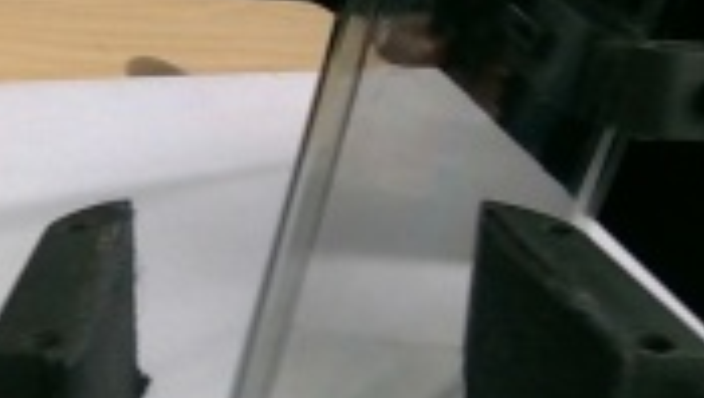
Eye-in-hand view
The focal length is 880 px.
**the depth at the surface at <70, 194>?
A. 45 cm
B. 70 cm
C. 18 cm
D. 28 cm**
D

**What is the distance between the surface at <70, 194> and the surface at <150, 50>, measured point to point?
A. 17 cm
B. 8 cm**
A

**Work out how far the surface at <500, 335> is from the camera's viewpoint.
A. 17 cm
B. 10 cm
C. 3 cm
D. 5 cm**
B

**farther from camera: the surface at <215, 130> than the surface at <170, 219>?
A. No
B. Yes**
B

